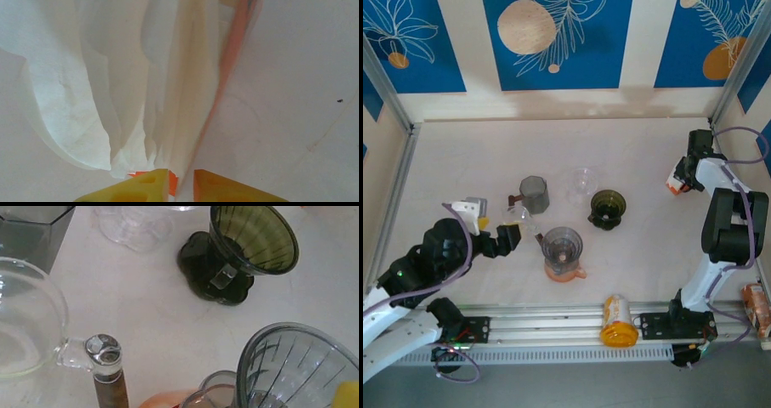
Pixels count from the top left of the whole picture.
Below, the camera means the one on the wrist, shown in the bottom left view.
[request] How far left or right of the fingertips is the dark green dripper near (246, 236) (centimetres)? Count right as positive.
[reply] +13.4
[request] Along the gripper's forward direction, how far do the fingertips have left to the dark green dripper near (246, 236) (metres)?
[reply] 0.350
